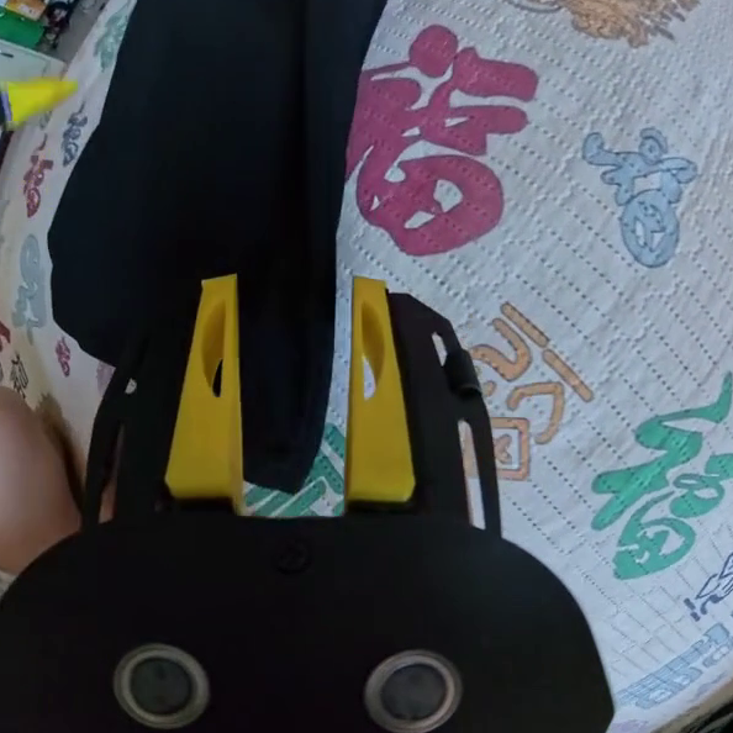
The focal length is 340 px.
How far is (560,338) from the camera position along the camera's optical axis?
186mm

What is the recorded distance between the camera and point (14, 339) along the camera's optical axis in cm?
43.8

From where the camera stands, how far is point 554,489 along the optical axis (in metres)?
0.197

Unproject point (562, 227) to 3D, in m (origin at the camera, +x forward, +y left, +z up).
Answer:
(0.173, -0.115, 0.071)

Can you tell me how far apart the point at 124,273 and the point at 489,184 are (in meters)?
0.316

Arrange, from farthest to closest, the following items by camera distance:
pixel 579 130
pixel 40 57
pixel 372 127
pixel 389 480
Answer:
pixel 40 57, pixel 372 127, pixel 579 130, pixel 389 480

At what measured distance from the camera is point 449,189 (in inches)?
7.47

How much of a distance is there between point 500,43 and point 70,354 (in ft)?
1.861

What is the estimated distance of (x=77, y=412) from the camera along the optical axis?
37.6 cm

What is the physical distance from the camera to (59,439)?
418 mm

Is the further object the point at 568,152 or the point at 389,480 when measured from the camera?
the point at 568,152

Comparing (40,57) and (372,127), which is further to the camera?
(40,57)

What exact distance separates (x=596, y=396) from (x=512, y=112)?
6.76 inches

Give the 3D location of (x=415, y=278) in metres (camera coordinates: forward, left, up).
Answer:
(0.208, -0.031, 0.053)

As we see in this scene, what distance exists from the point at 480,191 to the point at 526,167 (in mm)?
32

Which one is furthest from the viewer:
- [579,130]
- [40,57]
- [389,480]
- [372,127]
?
[40,57]

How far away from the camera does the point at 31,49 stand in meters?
0.736

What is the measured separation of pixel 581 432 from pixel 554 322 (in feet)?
0.219

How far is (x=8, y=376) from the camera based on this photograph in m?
0.473

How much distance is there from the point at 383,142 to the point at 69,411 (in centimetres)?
53.0

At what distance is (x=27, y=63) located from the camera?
0.769 m

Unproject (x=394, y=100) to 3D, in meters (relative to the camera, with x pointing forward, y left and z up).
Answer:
(0.183, -0.026, 0.170)

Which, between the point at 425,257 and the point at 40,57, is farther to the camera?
the point at 40,57
